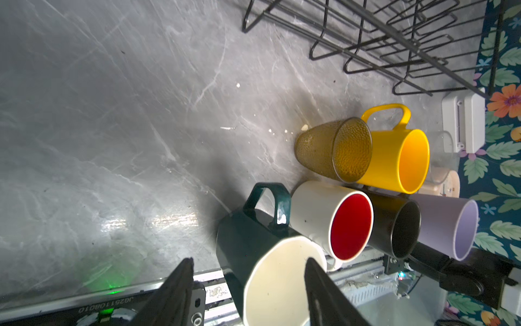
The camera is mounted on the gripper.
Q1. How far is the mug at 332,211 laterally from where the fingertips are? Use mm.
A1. right: 98 mm

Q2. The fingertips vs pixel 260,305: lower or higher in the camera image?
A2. higher

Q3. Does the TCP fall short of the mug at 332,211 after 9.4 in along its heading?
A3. no

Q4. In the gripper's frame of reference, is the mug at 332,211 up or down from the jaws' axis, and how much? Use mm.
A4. down: 52 mm

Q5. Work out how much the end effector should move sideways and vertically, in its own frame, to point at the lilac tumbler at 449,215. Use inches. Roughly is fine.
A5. right: 11 in, down: 4 in

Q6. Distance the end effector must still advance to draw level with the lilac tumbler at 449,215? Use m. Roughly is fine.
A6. approximately 0.14 m

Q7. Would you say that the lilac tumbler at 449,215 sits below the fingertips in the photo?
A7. no

